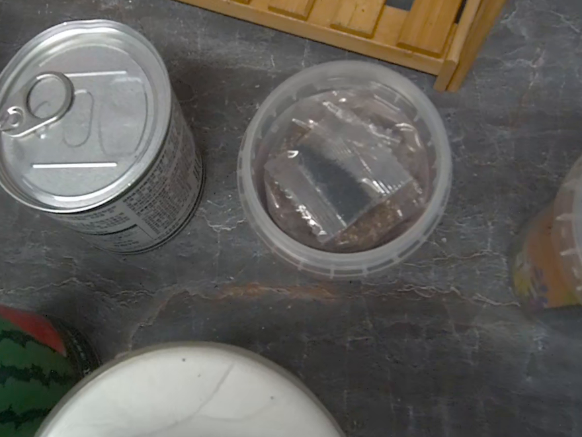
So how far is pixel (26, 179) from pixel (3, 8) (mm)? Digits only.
159
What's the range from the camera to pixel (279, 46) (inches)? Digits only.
10
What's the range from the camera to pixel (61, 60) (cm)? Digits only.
17
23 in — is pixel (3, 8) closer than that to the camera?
Yes
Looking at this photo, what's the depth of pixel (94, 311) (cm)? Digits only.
20
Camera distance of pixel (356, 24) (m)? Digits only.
0.22
